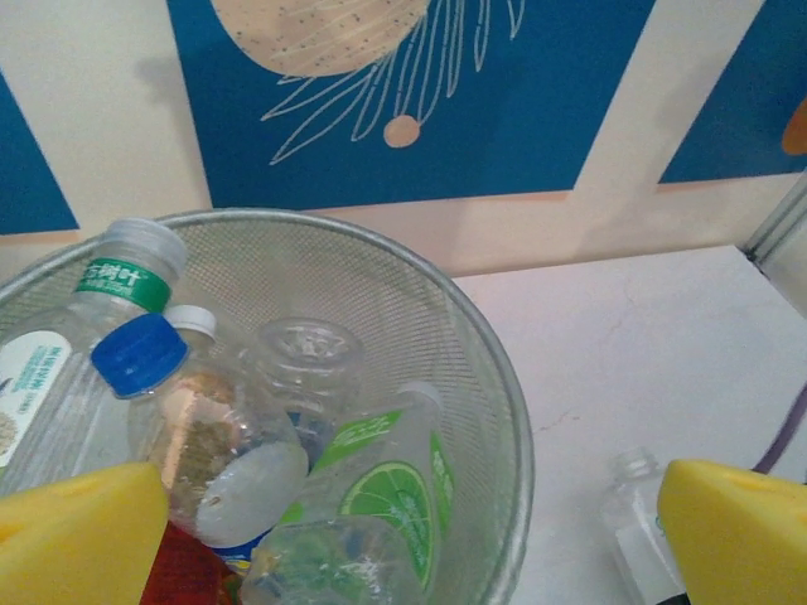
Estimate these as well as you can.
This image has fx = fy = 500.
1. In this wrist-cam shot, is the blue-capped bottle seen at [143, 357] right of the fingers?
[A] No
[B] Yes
A
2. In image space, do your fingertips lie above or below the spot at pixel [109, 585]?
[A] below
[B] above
B
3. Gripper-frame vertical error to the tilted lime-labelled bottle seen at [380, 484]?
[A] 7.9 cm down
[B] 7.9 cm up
A
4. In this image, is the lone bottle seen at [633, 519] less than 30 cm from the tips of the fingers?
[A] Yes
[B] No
B
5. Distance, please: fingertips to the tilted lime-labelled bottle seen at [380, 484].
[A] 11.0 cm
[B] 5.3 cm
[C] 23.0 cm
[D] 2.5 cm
A
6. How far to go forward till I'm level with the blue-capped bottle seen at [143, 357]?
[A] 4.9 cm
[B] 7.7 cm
B
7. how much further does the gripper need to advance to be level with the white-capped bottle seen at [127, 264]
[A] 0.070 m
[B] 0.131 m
B
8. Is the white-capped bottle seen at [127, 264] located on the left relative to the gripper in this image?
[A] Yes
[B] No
A
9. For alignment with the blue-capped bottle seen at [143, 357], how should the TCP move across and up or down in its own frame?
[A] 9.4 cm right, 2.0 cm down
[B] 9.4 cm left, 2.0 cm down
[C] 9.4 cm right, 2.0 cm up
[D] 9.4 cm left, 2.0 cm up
B
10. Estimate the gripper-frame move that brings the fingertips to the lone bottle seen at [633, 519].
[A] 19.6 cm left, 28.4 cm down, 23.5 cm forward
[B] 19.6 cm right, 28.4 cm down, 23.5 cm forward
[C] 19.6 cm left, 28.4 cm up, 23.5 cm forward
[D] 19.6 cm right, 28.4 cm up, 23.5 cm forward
B
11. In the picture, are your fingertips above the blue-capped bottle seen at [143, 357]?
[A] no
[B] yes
A
